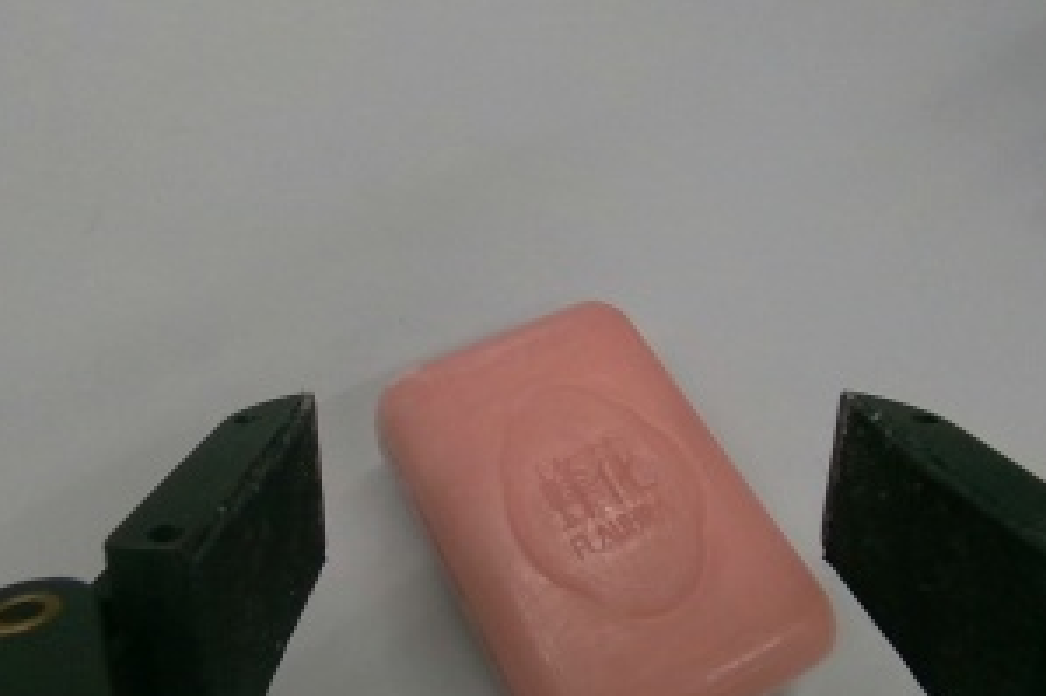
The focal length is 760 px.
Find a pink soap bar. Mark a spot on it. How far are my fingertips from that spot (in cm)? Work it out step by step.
Where the fingertips would meet: at (561, 449), depth ≈ 11.4 cm
Pink soap bar: at (641, 599), depth ≈ 11.7 cm
Ahead = object depth − fingertip depth = 11.7 − 11.4 = 0.3 cm
Right of the fingertips ≈ 1.3 cm
Down from the fingertips ≈ 2.4 cm
Total distance = √(ahead² + right² + down²) = √(0.3² + 1.3² + 2.4²) = 2.7 cm
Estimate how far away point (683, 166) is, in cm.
20.6
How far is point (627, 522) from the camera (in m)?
0.123
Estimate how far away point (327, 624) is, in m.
0.140
